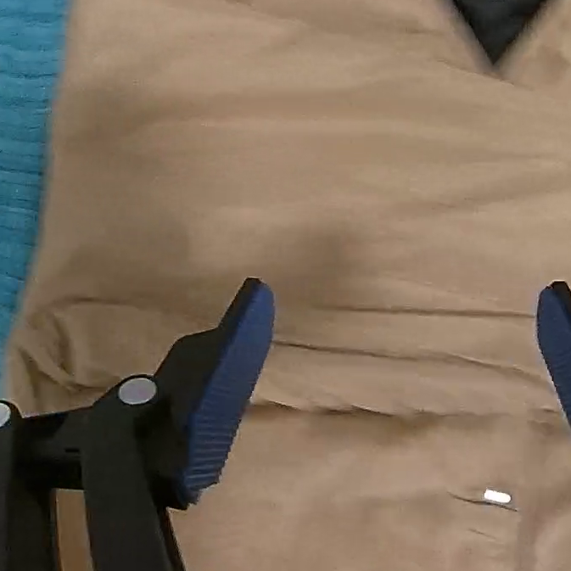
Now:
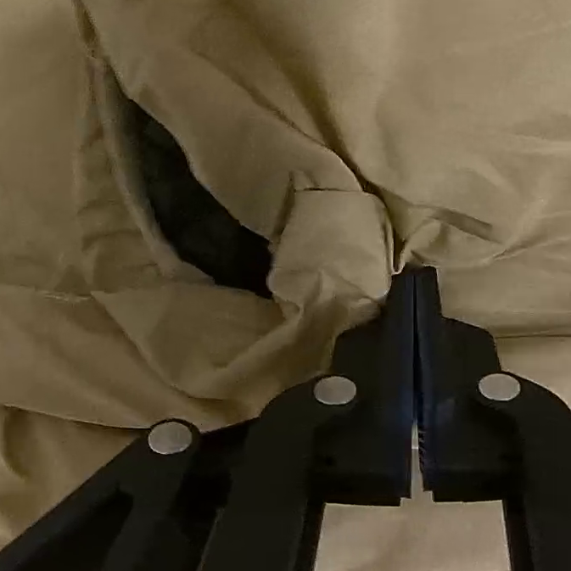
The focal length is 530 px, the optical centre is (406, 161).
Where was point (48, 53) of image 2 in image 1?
[175, 145]
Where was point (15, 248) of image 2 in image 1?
[146, 261]
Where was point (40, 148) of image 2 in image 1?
[169, 201]
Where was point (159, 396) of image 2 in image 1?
hidden
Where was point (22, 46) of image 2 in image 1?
[156, 139]
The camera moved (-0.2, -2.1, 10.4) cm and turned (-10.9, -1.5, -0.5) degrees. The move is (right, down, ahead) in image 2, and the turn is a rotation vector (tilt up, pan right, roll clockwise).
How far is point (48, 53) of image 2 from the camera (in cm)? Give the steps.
Same point in image 1: (175, 145)
Lens distortion: too large to triangulate
Estimated depth ≈ 11.4 cm
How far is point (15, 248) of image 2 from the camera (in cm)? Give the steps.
Same point in image 1: (146, 261)
Lens distortion: too large to triangulate
Estimated depth ≈ 11.3 cm
